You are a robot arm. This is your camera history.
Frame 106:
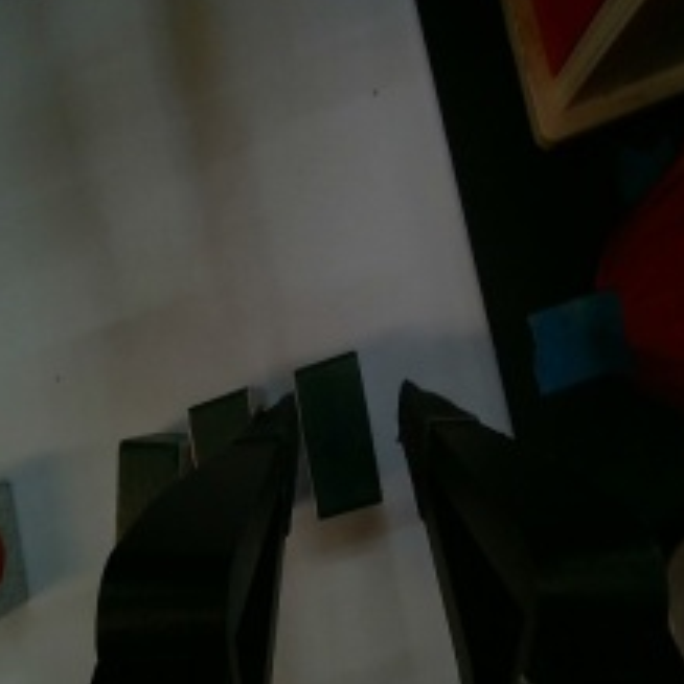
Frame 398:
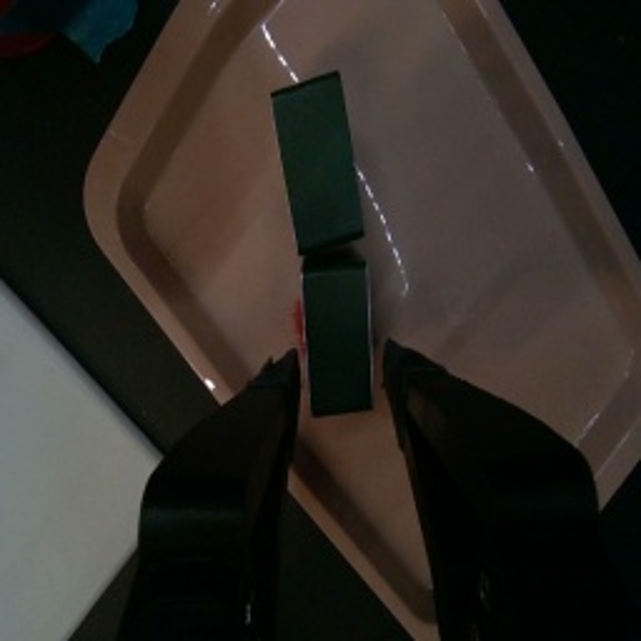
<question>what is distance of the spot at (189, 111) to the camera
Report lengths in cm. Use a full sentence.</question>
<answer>The spot at (189, 111) sits 13.8cm from the camera.</answer>
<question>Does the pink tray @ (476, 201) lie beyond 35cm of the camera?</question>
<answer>no</answer>
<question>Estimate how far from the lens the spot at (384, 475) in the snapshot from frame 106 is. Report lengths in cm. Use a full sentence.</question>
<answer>The camera sees the spot at (384, 475) in the snapshot from frame 106 at a depth of 18.9cm.</answer>
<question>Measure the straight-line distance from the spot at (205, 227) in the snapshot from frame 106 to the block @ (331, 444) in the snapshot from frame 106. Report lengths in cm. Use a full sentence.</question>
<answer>In the real scene, the spot at (205, 227) in the snapshot from frame 106 and the block @ (331, 444) in the snapshot from frame 106 are separated by 9.3cm, point to point.</answer>
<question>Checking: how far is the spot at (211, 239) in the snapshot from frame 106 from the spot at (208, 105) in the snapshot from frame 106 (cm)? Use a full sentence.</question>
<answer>The segment joining the spot at (211, 239) in the snapshot from frame 106 and the spot at (208, 105) in the snapshot from frame 106 has a length of 4.2cm.</answer>
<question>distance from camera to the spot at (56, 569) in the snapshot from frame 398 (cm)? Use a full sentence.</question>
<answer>Judging by eye, the spot at (56, 569) in the snapshot from frame 398 is 16.3cm from the camera.</answer>
